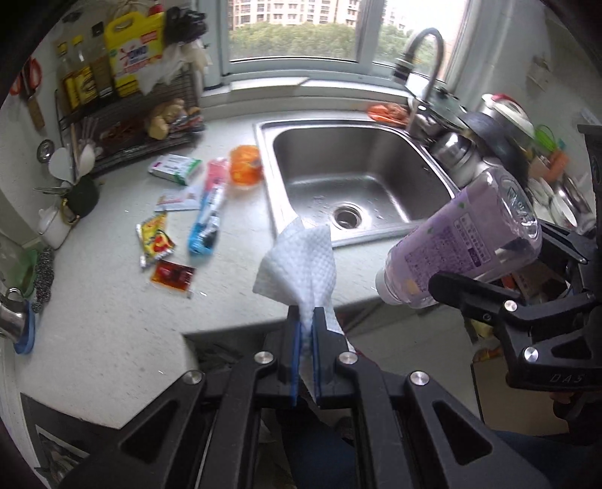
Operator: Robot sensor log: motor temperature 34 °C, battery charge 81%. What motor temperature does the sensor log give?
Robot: The motor temperature is 34 °C.
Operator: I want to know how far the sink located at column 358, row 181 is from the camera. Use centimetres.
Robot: The scene depth at the sink located at column 358, row 181 is 68.5 cm.
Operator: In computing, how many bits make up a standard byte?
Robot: A standard byte is made up of eight bits.
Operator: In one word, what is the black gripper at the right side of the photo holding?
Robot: Bottle
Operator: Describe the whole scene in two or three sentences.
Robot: This is a kitchen with a pale countertop, a metal sink and a window looking out on trees and buildings. Colorful packets lie on the counter to the left, near a rack of bottles, while pots and dishes are piled up on the right. Black gripper arms reach in, with a white sheet in the middle and a clear bottle with a purple label on the right.
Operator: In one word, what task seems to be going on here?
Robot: Cleaning
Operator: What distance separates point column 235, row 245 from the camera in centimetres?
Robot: From the viewpoint of this photo, point column 235, row 245 is 32.2 cm away.
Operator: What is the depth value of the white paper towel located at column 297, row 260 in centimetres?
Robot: The camera sees the white paper towel located at column 297, row 260 at a depth of 13.4 cm.
